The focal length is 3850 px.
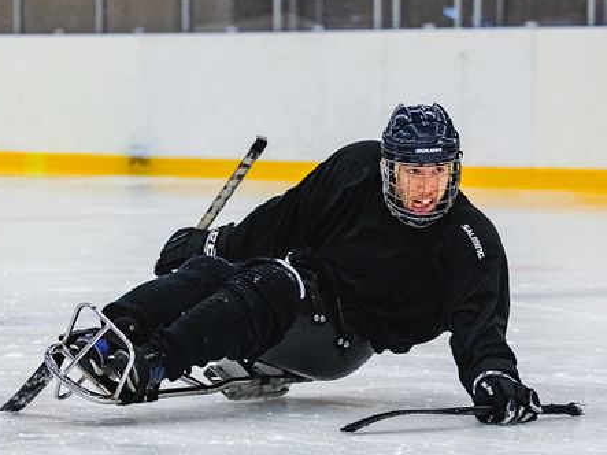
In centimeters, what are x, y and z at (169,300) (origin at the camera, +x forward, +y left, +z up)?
(783, 27, -15)

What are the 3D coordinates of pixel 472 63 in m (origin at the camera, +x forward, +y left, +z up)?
(24.68, -1.08, 1.05)

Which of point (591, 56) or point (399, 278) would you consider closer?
point (399, 278)

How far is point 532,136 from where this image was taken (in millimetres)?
24127

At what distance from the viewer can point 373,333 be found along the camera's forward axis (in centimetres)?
825

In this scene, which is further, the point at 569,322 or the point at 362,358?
the point at 569,322

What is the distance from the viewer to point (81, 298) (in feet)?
41.9

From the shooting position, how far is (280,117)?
26488 millimetres

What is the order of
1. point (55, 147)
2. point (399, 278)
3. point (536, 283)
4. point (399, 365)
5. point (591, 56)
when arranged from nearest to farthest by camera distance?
1. point (399, 278)
2. point (399, 365)
3. point (536, 283)
4. point (591, 56)
5. point (55, 147)

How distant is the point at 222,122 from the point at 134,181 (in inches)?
51.3

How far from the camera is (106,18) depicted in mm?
29996

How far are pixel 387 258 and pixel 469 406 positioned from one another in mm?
441

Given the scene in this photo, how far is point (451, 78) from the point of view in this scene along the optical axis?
81.5ft

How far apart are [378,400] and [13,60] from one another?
68.0ft

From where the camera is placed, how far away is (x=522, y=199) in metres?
22.4

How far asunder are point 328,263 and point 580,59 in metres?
15.8

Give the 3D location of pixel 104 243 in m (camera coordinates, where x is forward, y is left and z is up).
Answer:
(16.69, 0.86, -0.07)

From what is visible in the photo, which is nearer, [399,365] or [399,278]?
[399,278]

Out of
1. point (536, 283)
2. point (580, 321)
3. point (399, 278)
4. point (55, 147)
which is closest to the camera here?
point (399, 278)

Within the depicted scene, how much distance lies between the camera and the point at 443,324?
8.25 m

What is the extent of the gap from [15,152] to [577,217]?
9.73m

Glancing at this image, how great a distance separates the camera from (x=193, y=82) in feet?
90.3

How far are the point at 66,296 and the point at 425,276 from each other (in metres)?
4.82
